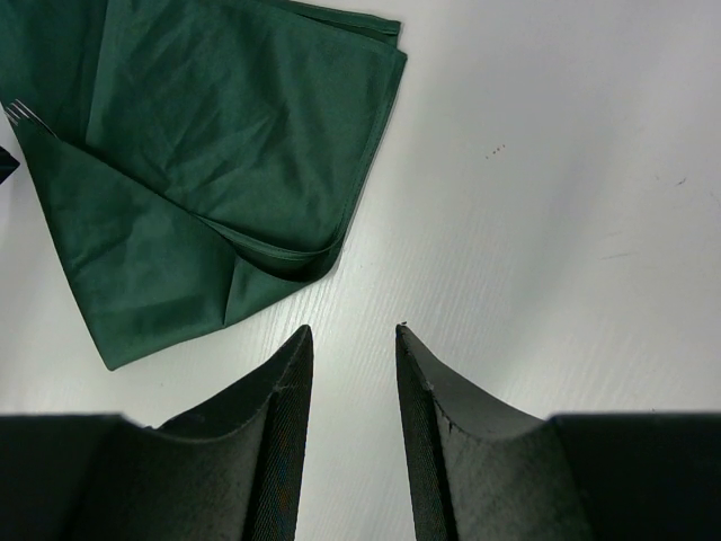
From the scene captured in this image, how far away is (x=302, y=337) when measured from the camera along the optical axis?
13.3cm

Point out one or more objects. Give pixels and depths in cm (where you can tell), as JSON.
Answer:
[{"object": "tines", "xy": [17, 111]}, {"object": "napkin", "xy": [225, 135], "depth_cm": 33.1}]

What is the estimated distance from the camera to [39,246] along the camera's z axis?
400mm

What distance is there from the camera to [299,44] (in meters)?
0.306

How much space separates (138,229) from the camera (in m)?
0.359

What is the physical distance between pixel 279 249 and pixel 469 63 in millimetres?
176

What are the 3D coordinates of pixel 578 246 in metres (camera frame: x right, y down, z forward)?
(0.138, -0.016, 0.274)

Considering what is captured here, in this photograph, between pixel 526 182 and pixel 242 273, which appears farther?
pixel 242 273

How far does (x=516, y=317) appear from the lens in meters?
0.289

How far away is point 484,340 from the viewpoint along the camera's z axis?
11.69 inches

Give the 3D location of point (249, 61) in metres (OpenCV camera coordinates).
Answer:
(-0.079, -0.153, 0.318)

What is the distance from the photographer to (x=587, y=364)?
281 millimetres

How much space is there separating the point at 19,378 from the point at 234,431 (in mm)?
488

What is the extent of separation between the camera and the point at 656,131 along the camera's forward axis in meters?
0.254

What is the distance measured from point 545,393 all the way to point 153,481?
11.57 inches

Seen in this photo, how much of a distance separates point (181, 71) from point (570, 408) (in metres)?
0.370

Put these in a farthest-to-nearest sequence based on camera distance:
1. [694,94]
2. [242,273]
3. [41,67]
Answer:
[41,67], [242,273], [694,94]

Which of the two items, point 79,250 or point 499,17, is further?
point 79,250
